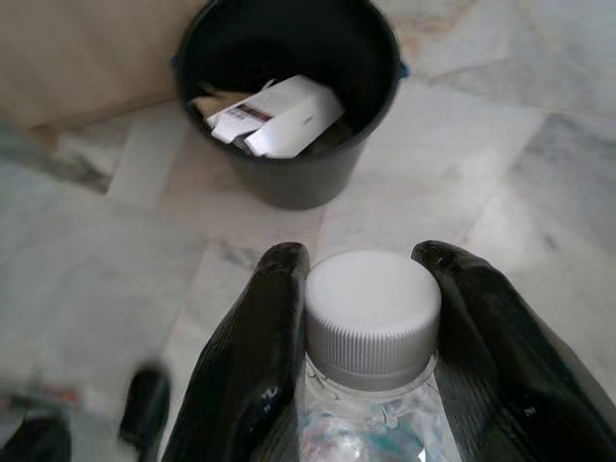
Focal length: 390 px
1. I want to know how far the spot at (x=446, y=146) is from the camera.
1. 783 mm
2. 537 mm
1
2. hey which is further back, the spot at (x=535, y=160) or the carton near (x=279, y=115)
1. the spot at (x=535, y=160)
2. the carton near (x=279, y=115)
1
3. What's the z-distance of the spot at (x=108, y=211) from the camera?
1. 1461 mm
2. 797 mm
2
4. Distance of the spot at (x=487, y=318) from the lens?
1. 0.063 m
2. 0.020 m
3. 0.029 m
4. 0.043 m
1
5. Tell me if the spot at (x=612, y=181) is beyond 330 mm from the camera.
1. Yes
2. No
1
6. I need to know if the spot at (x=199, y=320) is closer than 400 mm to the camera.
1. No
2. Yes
1
